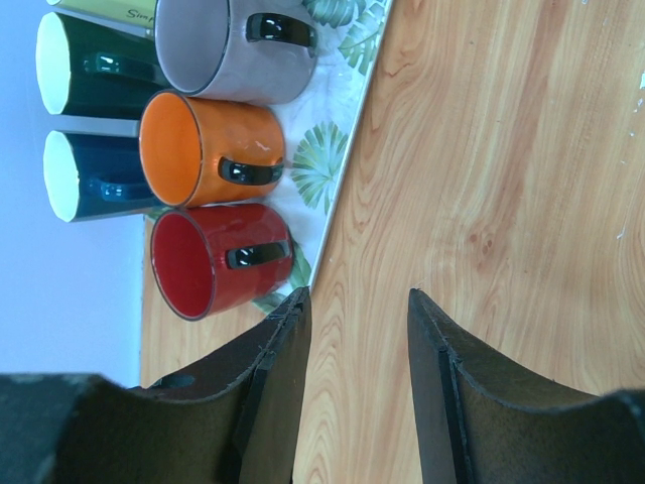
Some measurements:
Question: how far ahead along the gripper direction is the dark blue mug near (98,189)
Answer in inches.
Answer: 8 inches

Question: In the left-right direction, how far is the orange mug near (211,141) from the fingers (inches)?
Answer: left: 4 inches

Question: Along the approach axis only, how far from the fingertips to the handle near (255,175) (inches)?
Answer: 6 inches

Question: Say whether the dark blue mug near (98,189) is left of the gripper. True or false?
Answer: true

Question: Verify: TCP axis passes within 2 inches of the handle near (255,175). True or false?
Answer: false

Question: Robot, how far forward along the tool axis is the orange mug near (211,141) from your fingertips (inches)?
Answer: 7 inches

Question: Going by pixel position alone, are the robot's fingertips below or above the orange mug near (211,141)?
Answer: below

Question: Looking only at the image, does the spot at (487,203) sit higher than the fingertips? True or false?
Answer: true

